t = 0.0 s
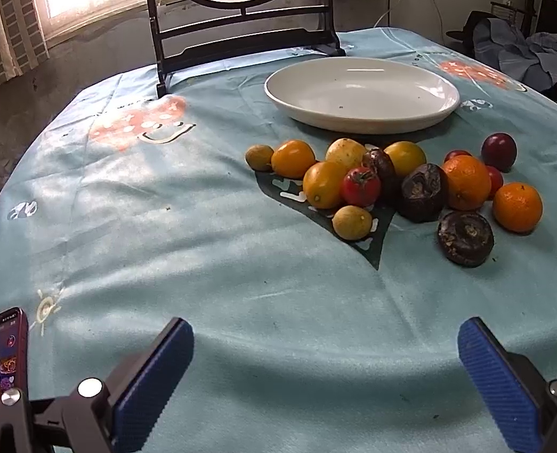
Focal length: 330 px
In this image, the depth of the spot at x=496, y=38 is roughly 920 millimetres.
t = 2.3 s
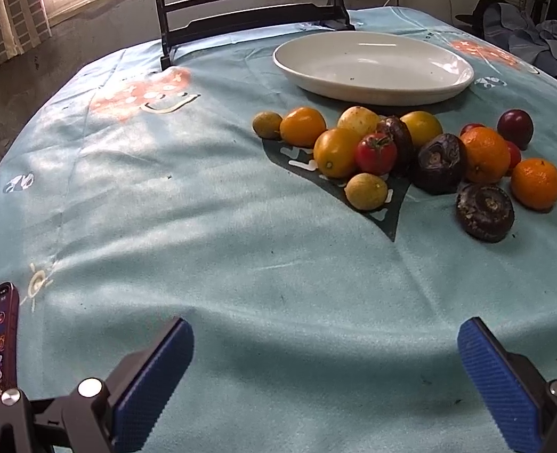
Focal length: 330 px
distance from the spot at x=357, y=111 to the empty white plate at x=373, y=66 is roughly 196 millimetres
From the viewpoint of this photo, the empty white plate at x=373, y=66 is 397 millimetres away.
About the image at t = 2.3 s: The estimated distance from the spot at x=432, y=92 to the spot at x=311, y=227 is 192 millimetres.
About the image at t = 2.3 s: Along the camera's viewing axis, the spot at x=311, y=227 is 212 millimetres out.
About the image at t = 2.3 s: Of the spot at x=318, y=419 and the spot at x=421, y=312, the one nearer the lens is the spot at x=318, y=419.
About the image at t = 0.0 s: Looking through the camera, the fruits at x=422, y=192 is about 229 millimetres away.
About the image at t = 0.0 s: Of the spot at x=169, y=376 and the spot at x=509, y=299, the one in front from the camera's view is the spot at x=169, y=376.
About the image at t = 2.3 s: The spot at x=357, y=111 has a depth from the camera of 256 millimetres.
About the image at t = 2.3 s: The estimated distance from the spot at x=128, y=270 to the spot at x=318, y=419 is 149 millimetres.
